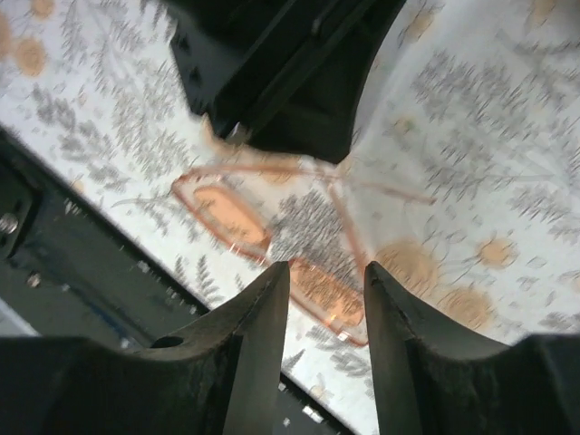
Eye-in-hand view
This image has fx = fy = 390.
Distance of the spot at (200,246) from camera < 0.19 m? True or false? False.
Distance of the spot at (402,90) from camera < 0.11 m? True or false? False.
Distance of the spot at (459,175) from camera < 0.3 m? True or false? True.
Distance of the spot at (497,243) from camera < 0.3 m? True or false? True.
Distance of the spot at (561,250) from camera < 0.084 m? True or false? False.
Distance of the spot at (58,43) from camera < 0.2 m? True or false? False.
